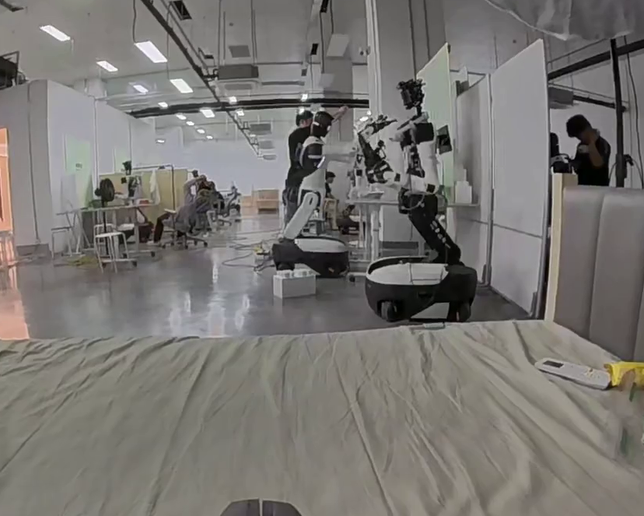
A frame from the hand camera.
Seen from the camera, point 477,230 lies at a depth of 3676 mm.
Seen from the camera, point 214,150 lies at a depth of 7133 mm.
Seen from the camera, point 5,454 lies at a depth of 447 mm.
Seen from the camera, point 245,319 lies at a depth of 2972 mm.
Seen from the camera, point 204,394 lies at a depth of 681 mm.
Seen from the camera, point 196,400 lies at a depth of 661 mm.
